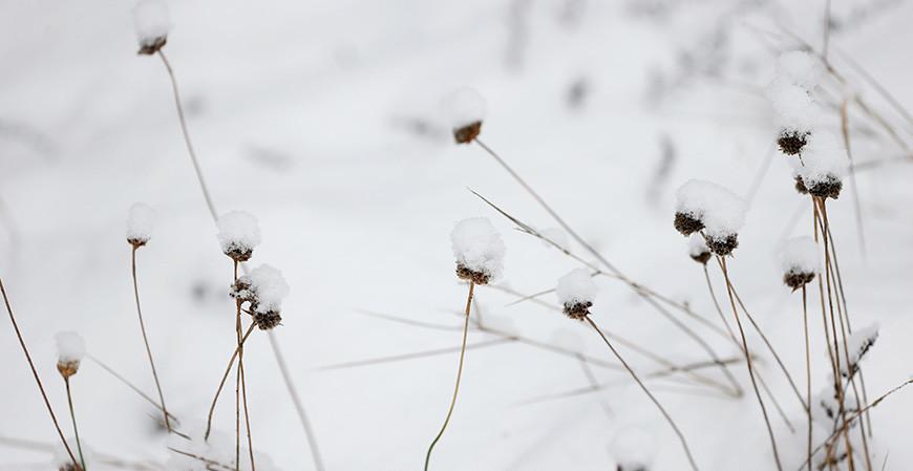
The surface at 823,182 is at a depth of 294 millimeters.
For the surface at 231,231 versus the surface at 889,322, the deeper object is the surface at 889,322.
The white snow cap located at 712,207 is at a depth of 304 millimeters.
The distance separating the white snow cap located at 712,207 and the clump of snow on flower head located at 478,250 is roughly 92 millimeters.
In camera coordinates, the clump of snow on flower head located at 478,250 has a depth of 318 millimeters.
